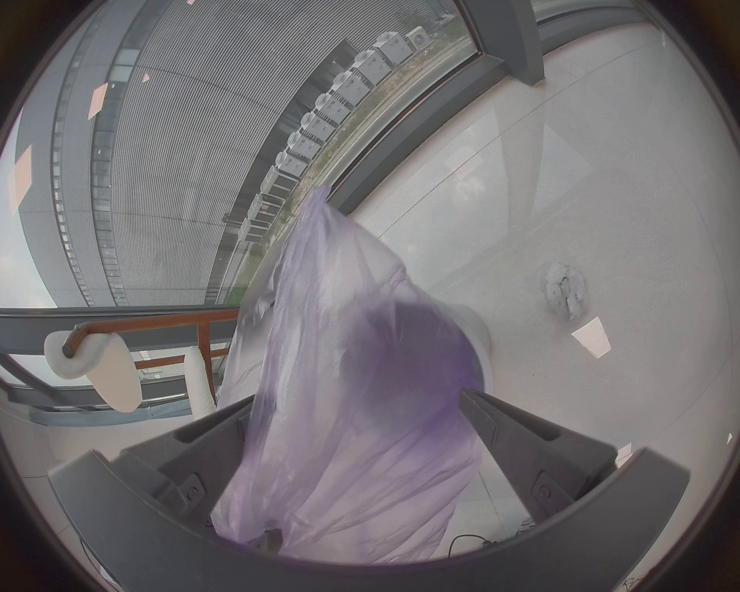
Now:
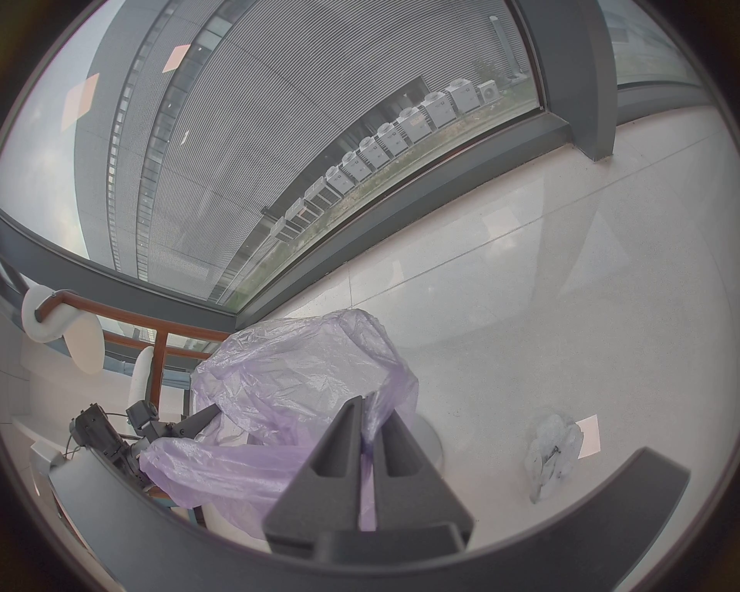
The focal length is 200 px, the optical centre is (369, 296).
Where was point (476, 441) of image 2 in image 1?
[507, 306]
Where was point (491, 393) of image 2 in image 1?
[504, 265]
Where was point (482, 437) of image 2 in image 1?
[510, 301]
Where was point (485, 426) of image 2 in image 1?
[509, 292]
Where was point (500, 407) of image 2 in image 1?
[515, 273]
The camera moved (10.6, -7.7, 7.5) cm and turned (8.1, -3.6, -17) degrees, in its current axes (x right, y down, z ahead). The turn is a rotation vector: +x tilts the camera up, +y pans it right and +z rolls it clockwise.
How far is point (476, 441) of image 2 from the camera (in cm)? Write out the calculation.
In image 1: (507, 306)
Lens distortion: too large to triangulate
Depth by eye ≈ 24.7 cm
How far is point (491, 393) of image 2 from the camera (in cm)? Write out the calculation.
In image 1: (504, 265)
Lens distortion: too large to triangulate
Depth by eye ≈ 26.0 cm
